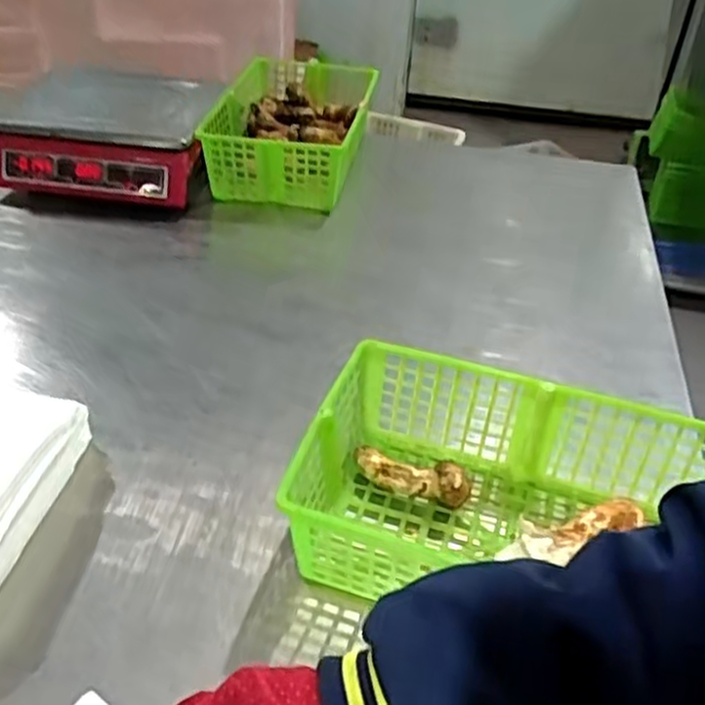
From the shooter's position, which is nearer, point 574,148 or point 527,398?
point 527,398

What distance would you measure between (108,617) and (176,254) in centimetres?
53.1

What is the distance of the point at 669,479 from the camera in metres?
0.69

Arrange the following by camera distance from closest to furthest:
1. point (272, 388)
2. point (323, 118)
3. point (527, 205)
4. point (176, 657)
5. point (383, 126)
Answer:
point (176, 657) → point (272, 388) → point (527, 205) → point (323, 118) → point (383, 126)

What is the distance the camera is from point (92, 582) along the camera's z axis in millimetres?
613

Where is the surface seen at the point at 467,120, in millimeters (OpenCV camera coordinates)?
(369, -750, 2555)

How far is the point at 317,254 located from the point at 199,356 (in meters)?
0.24

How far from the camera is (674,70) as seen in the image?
88.47 inches

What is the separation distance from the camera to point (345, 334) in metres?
0.87

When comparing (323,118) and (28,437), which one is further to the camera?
(323,118)

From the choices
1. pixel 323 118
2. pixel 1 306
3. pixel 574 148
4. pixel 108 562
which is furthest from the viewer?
pixel 574 148

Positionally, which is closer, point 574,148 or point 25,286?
point 25,286

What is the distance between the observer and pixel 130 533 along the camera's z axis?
2.151 feet

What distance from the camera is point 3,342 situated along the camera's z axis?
2.698ft

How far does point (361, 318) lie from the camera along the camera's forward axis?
2.890 feet

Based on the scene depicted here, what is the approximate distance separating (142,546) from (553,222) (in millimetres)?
696

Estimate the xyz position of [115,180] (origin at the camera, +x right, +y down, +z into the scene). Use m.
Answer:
(-0.319, -0.232, 1.034)

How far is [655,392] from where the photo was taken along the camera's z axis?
88.5 centimetres

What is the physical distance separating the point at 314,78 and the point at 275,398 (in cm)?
68.0

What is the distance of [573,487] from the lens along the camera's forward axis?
711mm

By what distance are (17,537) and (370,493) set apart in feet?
1.00

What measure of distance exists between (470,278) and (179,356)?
0.37m

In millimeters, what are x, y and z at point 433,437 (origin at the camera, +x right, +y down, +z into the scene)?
(76, 81, 735)
